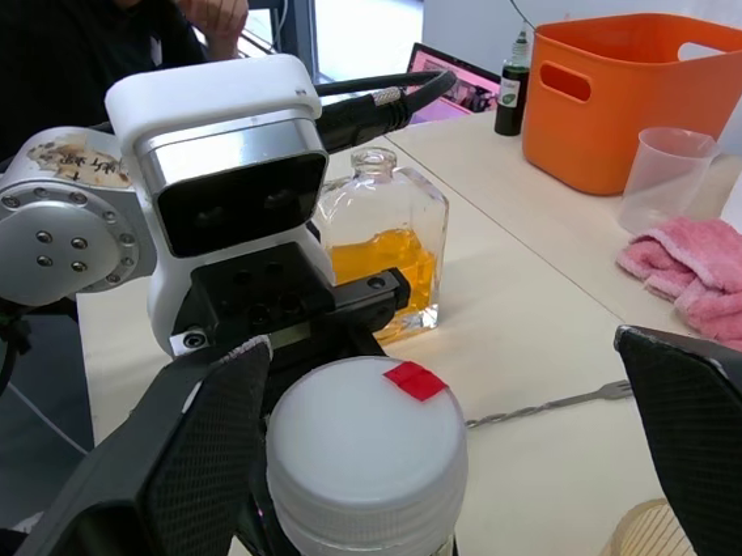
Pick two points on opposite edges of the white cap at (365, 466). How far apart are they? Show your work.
Actual size ≈ 3.6 cm
Endpoints: (267, 466), (466, 466)
Size in the image = 466 - 267 = 199 px
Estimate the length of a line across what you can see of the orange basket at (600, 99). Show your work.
Actual size ≈ 23.5 cm
Endpoints: (529, 91), (728, 116)
Size in the image = sqrt((728 - 529)^2 + (116 - 91)^2) = 201 px
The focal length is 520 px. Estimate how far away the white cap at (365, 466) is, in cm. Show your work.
Distance = focal length * actual size / size in the image = 520 * 3.6 / 199 = 9.4 cm
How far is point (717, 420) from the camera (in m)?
0.070
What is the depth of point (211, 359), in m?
0.080
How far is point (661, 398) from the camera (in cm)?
8.5
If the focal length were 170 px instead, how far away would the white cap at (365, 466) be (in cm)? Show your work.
Distance = focal length * actual size / size in the image = 170 * 3.6 / 199 = 3.1 cm
